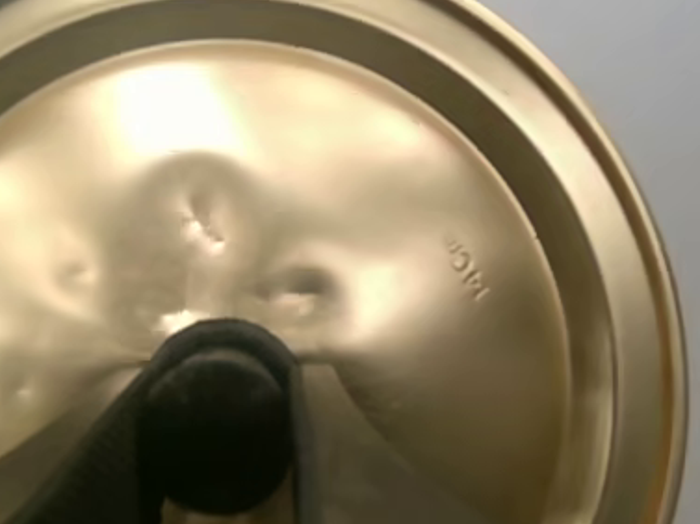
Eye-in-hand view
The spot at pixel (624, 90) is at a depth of 14 inches.
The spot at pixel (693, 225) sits 15 inches from the camera.
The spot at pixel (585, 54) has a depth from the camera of 14 inches.
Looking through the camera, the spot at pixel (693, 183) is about 15 inches away.
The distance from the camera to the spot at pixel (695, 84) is 14 inches.
